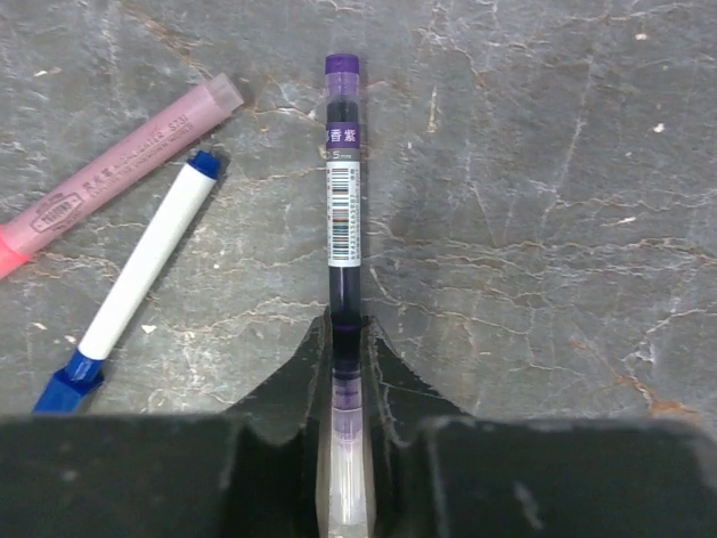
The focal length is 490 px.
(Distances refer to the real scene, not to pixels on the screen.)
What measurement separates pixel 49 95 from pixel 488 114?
0.424 feet

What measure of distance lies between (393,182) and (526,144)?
40mm

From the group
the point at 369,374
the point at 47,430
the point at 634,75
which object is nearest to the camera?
the point at 47,430

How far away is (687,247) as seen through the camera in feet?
0.487

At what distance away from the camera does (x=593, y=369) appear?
0.156 meters

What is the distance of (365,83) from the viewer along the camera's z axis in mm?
142

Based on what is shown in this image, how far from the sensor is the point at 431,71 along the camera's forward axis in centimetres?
14.1

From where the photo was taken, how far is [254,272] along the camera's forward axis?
0.499 ft

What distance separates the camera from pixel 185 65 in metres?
0.142

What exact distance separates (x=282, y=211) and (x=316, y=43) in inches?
1.93

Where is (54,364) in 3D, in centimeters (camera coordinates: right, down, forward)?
(-10.0, 3.1, 15.9)

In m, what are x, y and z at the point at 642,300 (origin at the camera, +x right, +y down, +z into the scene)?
(0.087, 0.010, 0.151)

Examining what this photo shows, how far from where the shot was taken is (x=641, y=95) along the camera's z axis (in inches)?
5.55

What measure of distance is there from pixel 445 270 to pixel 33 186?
129mm

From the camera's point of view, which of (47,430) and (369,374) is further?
(369,374)

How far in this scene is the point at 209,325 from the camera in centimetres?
15.5
